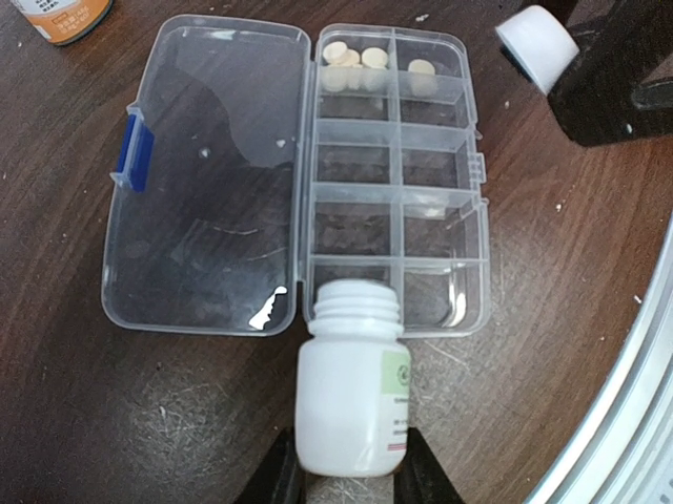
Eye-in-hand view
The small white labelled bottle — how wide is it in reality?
2.7 cm
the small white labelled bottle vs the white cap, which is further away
the small white labelled bottle
